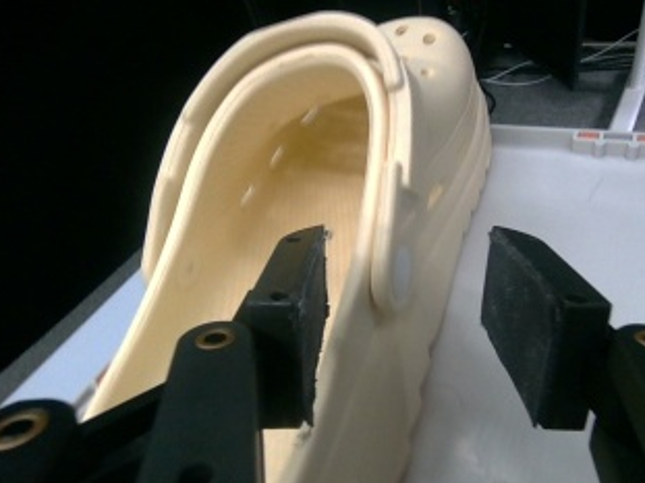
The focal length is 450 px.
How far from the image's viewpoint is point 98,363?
1.467ft

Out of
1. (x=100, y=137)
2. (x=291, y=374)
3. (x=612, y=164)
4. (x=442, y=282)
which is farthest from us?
(x=100, y=137)

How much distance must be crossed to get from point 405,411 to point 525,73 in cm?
195.5

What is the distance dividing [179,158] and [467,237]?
126mm

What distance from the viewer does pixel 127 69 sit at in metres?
1.117

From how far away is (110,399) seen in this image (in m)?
0.123

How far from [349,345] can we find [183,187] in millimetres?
87

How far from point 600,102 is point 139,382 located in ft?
5.872

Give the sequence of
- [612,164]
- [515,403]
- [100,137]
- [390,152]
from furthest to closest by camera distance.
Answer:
[100,137], [612,164], [515,403], [390,152]

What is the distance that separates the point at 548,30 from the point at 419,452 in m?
1.702

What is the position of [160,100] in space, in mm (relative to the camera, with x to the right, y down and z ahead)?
(-416, -366, 1207)

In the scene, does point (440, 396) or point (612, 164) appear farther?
point (612, 164)

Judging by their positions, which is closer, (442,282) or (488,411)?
(488,411)

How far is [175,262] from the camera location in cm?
15.7

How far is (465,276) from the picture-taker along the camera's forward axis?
0.187 metres

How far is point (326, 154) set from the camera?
0.224 meters

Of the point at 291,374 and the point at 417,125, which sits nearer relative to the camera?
the point at 291,374

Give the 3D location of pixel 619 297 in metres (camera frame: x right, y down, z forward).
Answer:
(0.111, 0.021, 0.159)

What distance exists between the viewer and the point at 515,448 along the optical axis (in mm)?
134

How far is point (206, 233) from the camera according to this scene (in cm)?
17.0

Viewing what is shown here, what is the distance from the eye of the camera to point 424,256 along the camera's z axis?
15.5 centimetres

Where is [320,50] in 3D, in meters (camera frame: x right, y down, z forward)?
(0.000, -0.059, 0.141)

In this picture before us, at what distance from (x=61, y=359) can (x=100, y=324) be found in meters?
0.047
